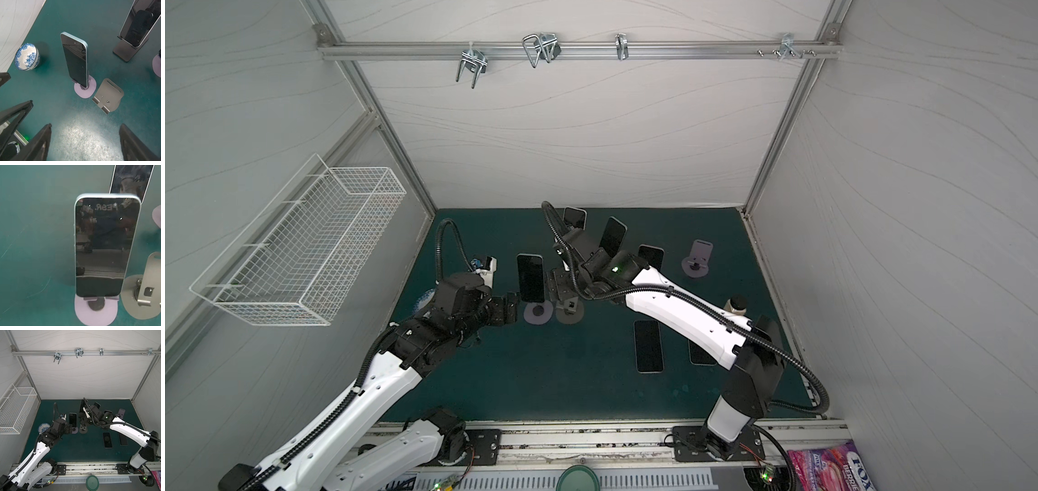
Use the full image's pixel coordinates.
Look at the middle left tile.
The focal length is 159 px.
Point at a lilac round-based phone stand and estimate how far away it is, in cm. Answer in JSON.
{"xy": [95, 316], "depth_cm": 29.6}
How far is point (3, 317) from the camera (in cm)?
29.0
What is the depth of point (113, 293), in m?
0.247
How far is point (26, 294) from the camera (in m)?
0.309
